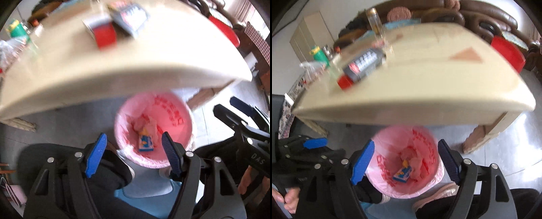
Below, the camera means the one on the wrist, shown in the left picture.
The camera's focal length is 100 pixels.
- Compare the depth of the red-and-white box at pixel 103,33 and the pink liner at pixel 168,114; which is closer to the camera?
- The red-and-white box is nearer the lens.
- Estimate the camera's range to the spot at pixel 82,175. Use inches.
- The camera is 2.2in from the spot at pixel 82,175.
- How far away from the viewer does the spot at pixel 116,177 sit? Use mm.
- Somewhere near 273mm.
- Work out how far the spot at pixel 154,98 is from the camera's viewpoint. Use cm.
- Its depth is about 37.7cm.
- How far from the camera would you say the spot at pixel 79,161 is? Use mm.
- Depth: 64mm.
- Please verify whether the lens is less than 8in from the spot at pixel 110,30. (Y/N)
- Y
